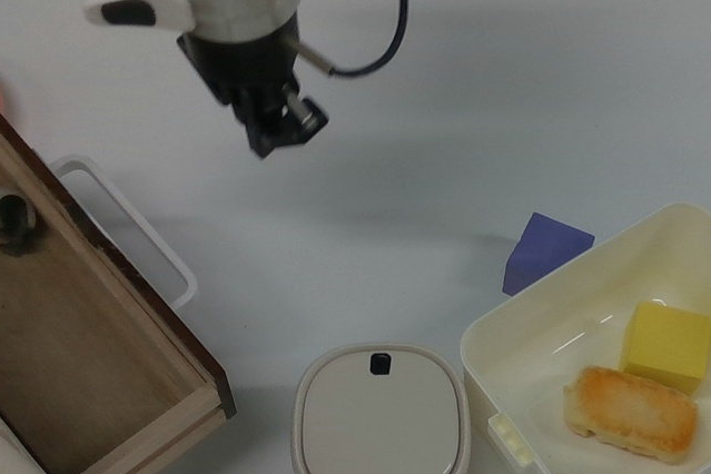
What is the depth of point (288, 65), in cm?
65.4
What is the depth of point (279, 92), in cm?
67.0
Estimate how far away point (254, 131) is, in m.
0.740
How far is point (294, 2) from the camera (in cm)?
60.0
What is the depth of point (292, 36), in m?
0.637
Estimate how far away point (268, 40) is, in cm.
61.7
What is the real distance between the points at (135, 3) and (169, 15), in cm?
2.0
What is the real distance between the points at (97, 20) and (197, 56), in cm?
6.8
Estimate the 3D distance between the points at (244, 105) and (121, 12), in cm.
13.2
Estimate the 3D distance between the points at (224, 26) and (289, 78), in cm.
9.0
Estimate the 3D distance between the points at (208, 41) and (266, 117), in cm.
12.6
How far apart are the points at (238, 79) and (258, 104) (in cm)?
5.5
